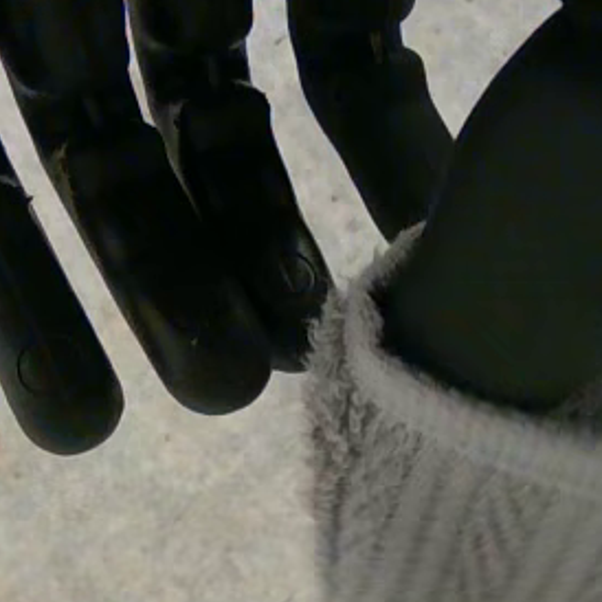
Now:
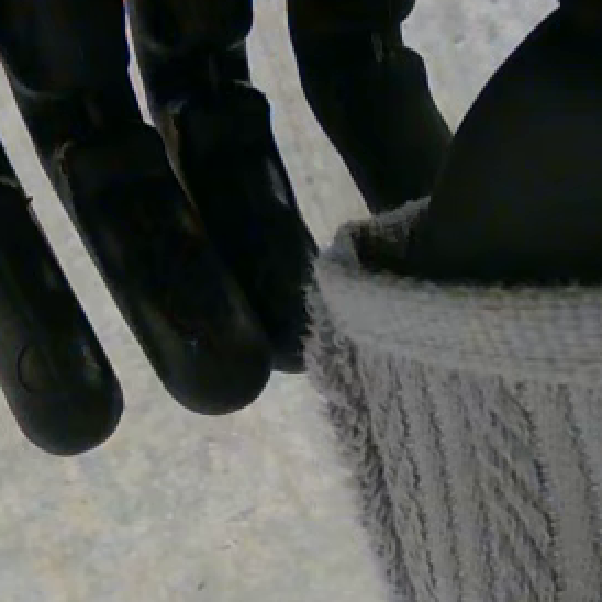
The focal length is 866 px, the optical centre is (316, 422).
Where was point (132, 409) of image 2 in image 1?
[152, 550]
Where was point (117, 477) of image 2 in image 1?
out of view
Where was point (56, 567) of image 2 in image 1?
out of view
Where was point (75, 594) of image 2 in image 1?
out of view
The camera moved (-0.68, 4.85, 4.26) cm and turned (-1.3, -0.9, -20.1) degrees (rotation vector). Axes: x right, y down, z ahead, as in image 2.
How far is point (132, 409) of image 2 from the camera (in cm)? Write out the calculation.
Same point in image 1: (152, 550)
Lens distortion: small
With the camera's turn undone = (152, 550) rotated by (1.3, 0.9, 20.1) degrees = (136, 469)
Disparity in y = 469 - 409 = 60 px
Pixels from centre = 469 - 422 = 47 px
Depth = (focal length × move down - pixels from centre × move ahead) / disparity = (866 × 4.85 - 47 × 4.26) / 60 = (4200.1 - 200.22) / 60 = 3999.88 / 60 = 66.7 cm
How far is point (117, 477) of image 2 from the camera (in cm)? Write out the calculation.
Same point in image 1: out of view, so can't triangulate
Depth ≈ 68.0 cm
